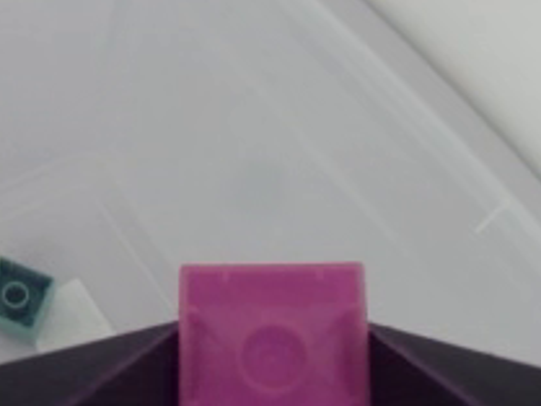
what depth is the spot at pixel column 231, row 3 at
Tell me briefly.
Roughly 24.1 cm.
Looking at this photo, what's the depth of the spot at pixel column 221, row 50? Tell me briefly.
Roughly 25.7 cm.
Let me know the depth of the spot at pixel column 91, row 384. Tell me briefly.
That's 5.9 cm.
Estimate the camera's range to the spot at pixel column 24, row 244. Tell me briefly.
Somewhere near 30.5 cm.
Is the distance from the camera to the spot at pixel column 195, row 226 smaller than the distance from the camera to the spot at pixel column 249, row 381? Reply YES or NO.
NO
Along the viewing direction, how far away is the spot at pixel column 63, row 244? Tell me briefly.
Its depth is about 31.3 cm.
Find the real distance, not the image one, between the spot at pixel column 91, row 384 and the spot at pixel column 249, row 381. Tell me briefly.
Looks like 4.0 cm.
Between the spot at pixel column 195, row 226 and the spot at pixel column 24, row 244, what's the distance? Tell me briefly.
~10.0 cm
